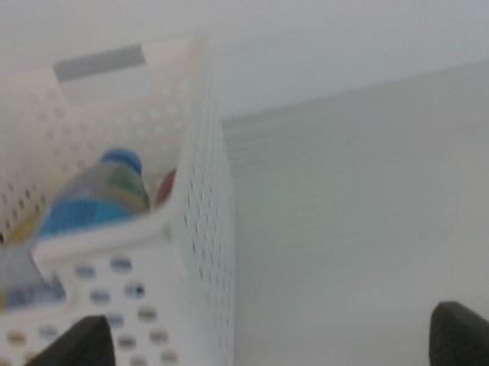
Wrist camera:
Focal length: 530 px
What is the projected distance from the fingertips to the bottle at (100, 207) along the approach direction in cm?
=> Approximately 19.0cm.
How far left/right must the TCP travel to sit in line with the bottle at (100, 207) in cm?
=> Around 9.6cm left.
